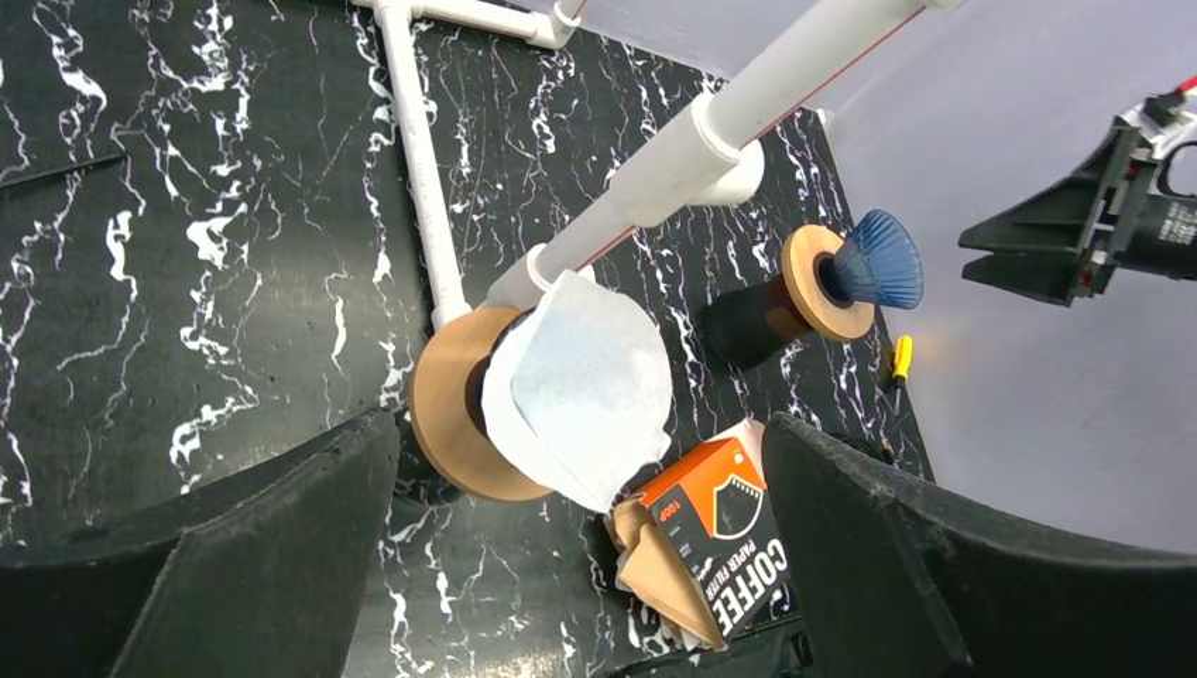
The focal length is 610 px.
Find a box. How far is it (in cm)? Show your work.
Position in the image: (705, 564)
Opposite edges: (666, 470), (763, 604)
Size in the image = √((763 - 666)² + (604 - 470)²) = 165 px
Actual size ≈ 14.3 cm
Depth = focal length × actual size / size in the image = 610 × 14.3 / 165 = 52.9 cm
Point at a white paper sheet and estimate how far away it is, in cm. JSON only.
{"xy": [575, 387], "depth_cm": 34.6}
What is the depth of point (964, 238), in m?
0.48
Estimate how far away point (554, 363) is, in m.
0.35
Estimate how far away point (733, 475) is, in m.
0.56
